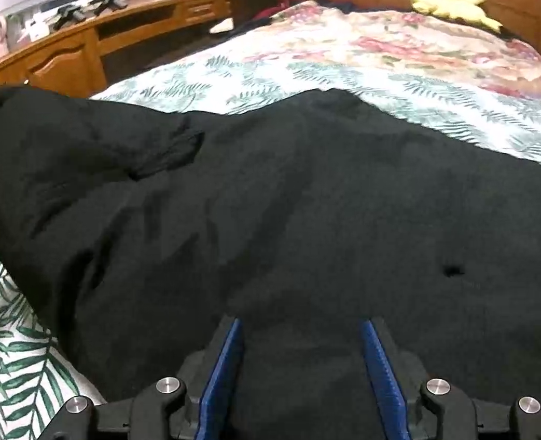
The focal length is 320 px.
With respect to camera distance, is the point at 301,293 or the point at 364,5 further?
the point at 364,5

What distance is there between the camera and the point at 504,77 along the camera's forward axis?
1.810 feet

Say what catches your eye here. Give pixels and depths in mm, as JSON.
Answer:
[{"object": "leaf-patterned bedspread", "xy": [466, 96], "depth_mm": 438}, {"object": "wooden desk", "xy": [67, 50], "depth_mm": 949}, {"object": "large black garment", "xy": [310, 231], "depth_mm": 169}, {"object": "yellow plush toy", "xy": [456, 3], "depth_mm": 1112}]

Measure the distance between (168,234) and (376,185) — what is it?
0.425 feet

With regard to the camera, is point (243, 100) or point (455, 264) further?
point (243, 100)

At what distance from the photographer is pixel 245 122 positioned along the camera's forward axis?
0.257 metres

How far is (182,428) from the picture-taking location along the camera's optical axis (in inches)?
2.45

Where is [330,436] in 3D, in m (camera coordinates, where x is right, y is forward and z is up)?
(0.019, 0.087, -0.072)

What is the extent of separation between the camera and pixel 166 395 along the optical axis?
0.230 ft

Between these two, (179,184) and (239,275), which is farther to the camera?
(179,184)

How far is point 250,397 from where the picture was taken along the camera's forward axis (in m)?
0.101

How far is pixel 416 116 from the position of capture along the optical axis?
0.364m

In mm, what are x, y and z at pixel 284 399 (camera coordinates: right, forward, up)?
(4, 99, -63)

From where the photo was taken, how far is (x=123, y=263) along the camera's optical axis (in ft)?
0.483

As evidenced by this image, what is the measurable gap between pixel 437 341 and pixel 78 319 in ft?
0.538

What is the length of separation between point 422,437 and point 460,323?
0.083 meters

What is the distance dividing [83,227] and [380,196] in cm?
17.6

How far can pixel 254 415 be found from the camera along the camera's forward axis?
9.5cm
